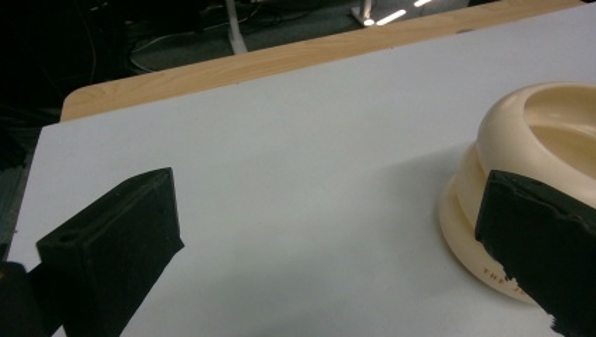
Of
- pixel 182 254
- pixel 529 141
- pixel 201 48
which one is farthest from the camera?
pixel 201 48

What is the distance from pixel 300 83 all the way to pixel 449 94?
15.9cm

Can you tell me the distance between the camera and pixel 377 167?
258 mm

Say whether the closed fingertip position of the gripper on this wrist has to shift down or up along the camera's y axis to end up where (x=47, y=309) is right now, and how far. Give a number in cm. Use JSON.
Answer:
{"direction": "down", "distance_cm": 1.9}

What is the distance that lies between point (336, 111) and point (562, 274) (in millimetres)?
254

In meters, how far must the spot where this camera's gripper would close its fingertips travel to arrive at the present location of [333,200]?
0.127

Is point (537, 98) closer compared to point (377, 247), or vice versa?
point (537, 98)

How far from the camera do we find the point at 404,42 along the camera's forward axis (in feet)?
1.415

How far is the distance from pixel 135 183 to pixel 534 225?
0.099m

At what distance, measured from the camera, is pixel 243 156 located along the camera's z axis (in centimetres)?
27.0

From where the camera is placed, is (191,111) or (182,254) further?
(191,111)

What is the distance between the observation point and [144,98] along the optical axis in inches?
14.23

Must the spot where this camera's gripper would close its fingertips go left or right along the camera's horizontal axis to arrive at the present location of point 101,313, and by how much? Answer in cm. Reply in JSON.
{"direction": "left", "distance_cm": 4.8}

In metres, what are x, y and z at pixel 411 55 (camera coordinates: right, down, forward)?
(0.138, -0.139, 0.371)

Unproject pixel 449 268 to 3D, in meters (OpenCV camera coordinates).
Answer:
(0.100, 0.066, 0.201)

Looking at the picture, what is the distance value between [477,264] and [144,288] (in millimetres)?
182

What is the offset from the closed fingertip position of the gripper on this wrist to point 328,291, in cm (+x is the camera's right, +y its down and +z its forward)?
(0.9, 7.0, 8.0)

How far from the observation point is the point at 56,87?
3.722ft

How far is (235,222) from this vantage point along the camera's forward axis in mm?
228

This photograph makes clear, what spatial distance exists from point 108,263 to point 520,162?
0.526 feet

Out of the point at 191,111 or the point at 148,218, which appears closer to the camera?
the point at 148,218

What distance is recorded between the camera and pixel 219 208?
0.774ft

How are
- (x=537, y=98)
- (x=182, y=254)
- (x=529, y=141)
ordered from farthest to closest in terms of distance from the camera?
(x=182, y=254) → (x=537, y=98) → (x=529, y=141)

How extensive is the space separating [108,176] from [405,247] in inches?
9.69

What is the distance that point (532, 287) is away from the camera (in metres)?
0.074

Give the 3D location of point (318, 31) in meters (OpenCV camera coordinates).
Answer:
(0.113, -0.780, 1.723)

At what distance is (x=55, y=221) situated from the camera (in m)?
0.232
